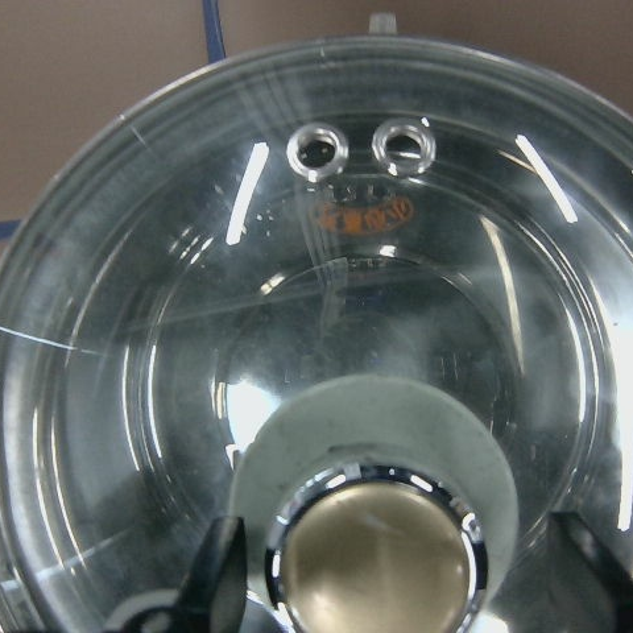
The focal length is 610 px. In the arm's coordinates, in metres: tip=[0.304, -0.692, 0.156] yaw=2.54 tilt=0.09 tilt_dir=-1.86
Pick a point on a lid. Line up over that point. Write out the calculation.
Lid: at (347, 267)
Where the gripper would land: (393, 537)
Gap right in the image ≈ -0.014 m
Gap up in the image ≈ 0.077 m
Image right, in the arm's axes = (cos(yaw), sin(yaw)) = (cos(2.54), sin(2.54)) = (-0.824, 0.566)
Image up, in the arm's axes = (-sin(yaw), cos(yaw)) = (-0.566, -0.824)
Move = gap right × image right + gap up × image up = -0.014 × (-0.824, 0.566) + 0.077 × (-0.566, -0.824) = (-0.032, -0.071) m
Target = tip + move = (0.304, -0.692) + (-0.032, -0.071) = (0.272, -0.763) m
Length of the move = √((-0.032)² + (-0.071)²) = 0.078 m
Lined up before the move (within 0.02 m)? 0.078 ≥ 0.02, so no
